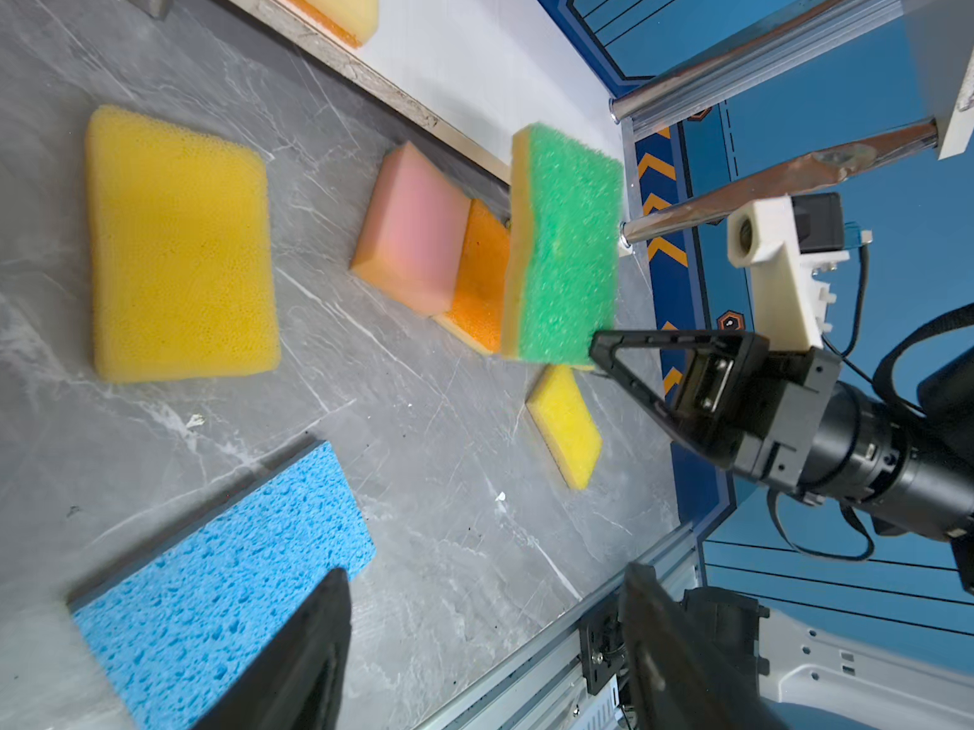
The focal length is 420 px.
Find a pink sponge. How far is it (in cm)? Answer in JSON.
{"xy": [412, 235], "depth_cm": 30.0}
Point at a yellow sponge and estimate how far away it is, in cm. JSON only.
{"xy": [177, 188], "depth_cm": 19.8}
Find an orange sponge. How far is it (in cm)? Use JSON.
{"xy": [471, 319], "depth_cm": 35.1}
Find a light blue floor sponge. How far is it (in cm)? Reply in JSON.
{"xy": [177, 629], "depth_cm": 18.6}
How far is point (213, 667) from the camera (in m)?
0.194
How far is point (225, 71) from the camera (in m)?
0.248
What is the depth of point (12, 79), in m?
0.180
